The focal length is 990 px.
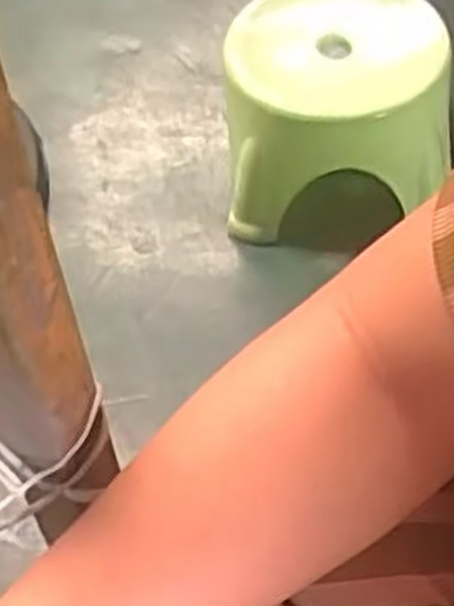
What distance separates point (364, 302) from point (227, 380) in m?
0.056

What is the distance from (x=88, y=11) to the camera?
1.291m

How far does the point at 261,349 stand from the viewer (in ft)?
1.148

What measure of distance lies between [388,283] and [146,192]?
2.453 feet

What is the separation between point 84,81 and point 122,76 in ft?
0.148

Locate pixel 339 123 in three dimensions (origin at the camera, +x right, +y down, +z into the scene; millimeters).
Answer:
(101, -160, 907)

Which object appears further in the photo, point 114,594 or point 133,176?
point 133,176

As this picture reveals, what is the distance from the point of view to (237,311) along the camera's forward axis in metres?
0.974

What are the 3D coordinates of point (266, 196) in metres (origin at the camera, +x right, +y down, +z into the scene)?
(0.039, -0.101, 0.966)

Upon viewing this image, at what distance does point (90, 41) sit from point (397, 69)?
476 millimetres

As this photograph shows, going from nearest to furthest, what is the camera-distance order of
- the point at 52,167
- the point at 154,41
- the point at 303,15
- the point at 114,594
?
the point at 114,594 < the point at 303,15 < the point at 52,167 < the point at 154,41

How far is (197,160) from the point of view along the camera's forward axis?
108.7 cm

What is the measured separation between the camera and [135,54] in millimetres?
1223

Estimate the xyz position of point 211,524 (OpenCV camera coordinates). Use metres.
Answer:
(-0.005, 0.074, 0.326)

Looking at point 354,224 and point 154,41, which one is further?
point 154,41

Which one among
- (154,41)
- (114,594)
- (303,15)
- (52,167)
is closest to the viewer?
(114,594)

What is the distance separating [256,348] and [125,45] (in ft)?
3.102

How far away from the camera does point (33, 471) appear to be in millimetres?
368

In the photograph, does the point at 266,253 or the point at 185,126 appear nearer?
the point at 266,253

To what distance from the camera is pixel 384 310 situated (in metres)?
0.324

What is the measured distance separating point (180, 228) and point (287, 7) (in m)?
0.238

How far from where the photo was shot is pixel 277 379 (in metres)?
0.335

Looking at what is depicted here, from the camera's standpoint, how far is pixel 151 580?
32.6cm
